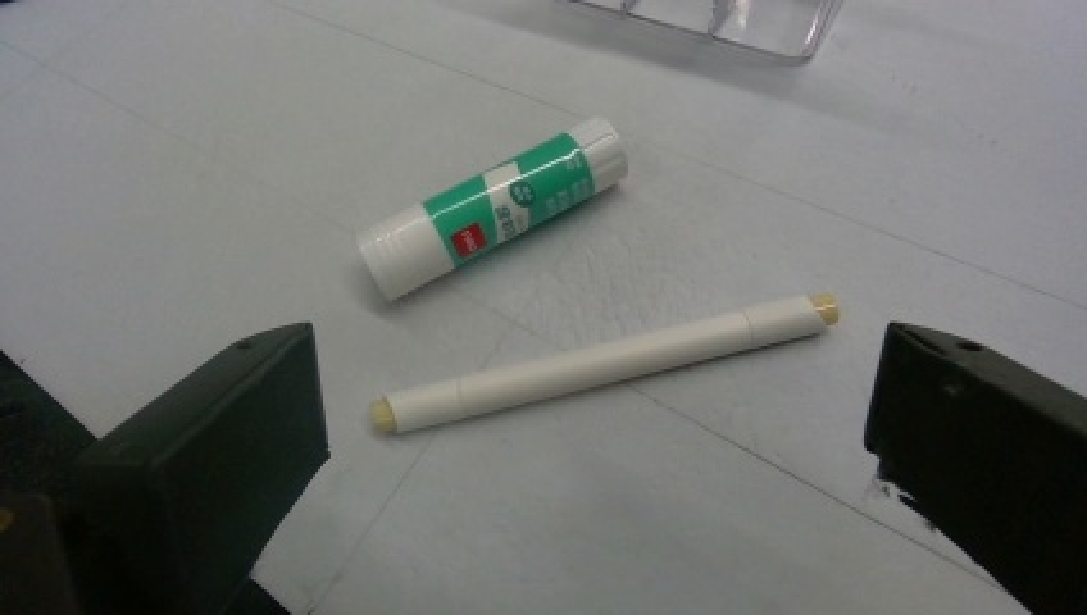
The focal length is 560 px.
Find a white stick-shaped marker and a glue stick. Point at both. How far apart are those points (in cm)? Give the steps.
White stick-shaped marker: pixel (772, 324), depth: about 17.1 cm
Glue stick: pixel (470, 219), depth: about 18.7 cm
Offset in the image plane: about 10.1 cm
Depth offset = 18.7 - 17.1 = 1.6 cm
Straight-line distance = sqrt(offset in the image plane^2 + depth offset^2) = sqrt(10.1^2 + 1.6^2) = 10.2 cm
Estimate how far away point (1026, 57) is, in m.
0.22
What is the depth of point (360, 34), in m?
0.28
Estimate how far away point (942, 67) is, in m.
0.22
